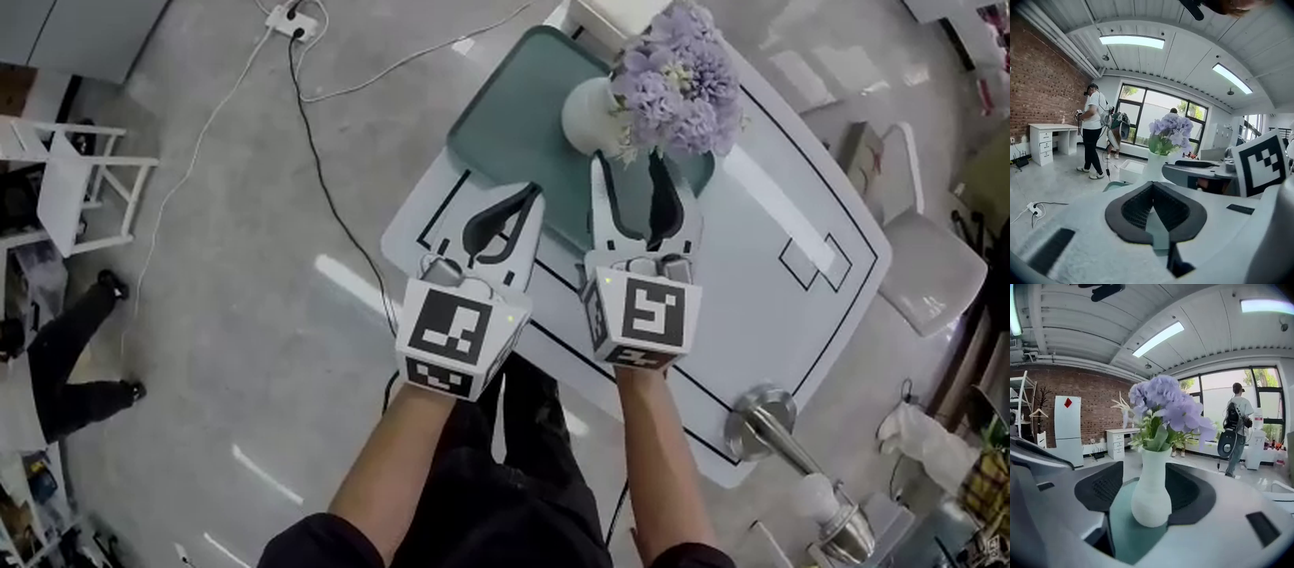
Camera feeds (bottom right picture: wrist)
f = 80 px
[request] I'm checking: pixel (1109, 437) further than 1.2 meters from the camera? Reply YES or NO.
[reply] YES.
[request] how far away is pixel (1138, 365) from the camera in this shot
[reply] 2.35 meters.
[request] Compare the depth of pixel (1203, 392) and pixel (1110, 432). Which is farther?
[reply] Pixel (1203, 392).
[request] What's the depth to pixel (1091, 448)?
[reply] 1.94 meters.
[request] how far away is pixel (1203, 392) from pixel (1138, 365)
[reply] 2.25 meters.
